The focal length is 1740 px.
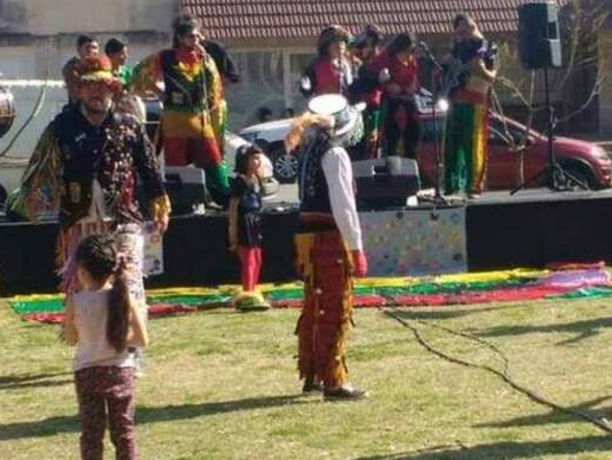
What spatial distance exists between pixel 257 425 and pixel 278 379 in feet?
4.38

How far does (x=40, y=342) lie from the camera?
468 inches

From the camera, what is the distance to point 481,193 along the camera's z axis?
53.6 ft

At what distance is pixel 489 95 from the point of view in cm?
1606

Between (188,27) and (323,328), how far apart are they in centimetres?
452

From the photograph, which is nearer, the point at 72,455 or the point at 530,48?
the point at 72,455

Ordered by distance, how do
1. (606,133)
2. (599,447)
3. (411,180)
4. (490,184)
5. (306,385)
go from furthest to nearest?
(606,133) → (490,184) → (411,180) → (306,385) → (599,447)

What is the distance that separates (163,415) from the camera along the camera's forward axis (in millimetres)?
9183

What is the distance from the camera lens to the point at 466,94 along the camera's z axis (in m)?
15.6

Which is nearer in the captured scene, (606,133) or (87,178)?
(87,178)

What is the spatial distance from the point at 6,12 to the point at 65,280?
26.2 meters

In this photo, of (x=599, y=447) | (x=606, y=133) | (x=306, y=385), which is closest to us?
(x=599, y=447)

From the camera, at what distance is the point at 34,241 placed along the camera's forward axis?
1436cm

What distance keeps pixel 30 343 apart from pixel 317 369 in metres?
3.10

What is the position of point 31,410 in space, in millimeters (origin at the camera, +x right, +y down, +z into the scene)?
(-1486, 977, 9428)

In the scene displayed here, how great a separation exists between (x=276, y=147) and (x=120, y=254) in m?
21.0

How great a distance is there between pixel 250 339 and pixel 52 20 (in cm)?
2352

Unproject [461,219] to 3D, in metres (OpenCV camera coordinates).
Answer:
(1.33, -0.09, 14.92)

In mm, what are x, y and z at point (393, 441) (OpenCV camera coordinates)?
(415, 1000, 8242)

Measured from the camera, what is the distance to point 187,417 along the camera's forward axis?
910 centimetres

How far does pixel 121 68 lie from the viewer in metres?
13.9

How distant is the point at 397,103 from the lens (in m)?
15.5

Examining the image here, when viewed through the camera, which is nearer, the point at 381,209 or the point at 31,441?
the point at 31,441
